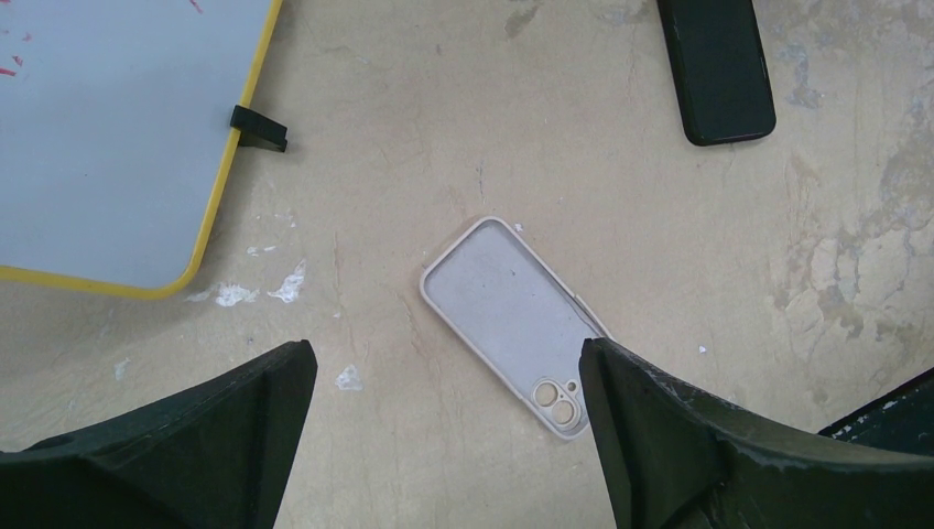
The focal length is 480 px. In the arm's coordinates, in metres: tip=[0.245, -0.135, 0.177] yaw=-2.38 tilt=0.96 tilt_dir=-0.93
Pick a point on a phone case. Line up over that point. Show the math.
Phone case: at (495, 291)
Going straight down, the gripper lands at: (419, 337)
Gap right in the image ≈ 0.051 m
Gap up in the image ≈ 0.030 m
Image right, in the arm's axes = (cos(yaw), sin(yaw)) = (cos(-2.38), sin(-2.38)) = (-0.724, -0.690)
Image up, in the arm's axes = (-sin(yaw), cos(yaw)) = (0.690, -0.724)
Move = gap right × image right + gap up × image up = 0.051 × (-0.724, -0.690) + 0.030 × (0.690, -0.724) = (-0.016, -0.057) m
New position = tip + move = (0.245, -0.135) + (-0.016, -0.057) = (0.229, -0.192) m
Length of the move = √((-0.016)² + (-0.057)²) = 0.059 m
Lined up before the move (within 0.02 m)? 0.059 ≥ 0.02, so no
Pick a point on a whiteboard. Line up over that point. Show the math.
Whiteboard: at (128, 74)
Going straight down, the gripper lands at: (419, 337)
Gap right in the image ≈ -0.147 m
Gap up in the image ≈ 0.127 m
Image right, in the arm's axes = (cos(yaw), sin(yaw)) = (cos(-2.38), sin(-2.38)) = (-0.724, -0.690)
Image up, in the arm's axes = (-sin(yaw), cos(yaw)) = (0.690, -0.724)
Move = gap right × image right + gap up × image up = -0.147 × (-0.724, -0.690) + 0.127 × (0.690, -0.724) = (0.194, 0.009) m
New position = tip + move = (0.245, -0.135) + (0.194, 0.009) = (0.439, -0.126) m
Length of the move = √(0.194² + 0.009²) = 0.194 m
Lined up before the move (within 0.02 m)? 0.194 ≥ 0.02, so no
